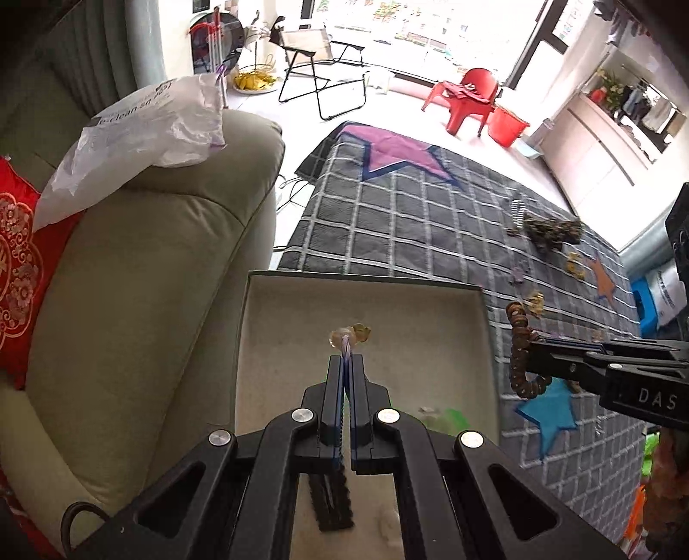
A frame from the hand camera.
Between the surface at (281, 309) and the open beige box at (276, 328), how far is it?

0.016m.

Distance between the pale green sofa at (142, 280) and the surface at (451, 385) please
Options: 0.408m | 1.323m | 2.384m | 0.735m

0.408m

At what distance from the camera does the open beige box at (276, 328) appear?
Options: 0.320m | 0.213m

0.213m

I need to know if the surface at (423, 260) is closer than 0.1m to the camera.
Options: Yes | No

No

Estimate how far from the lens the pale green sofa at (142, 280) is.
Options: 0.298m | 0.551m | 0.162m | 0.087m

0.298m

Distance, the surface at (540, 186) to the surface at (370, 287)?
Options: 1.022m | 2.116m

2.116m

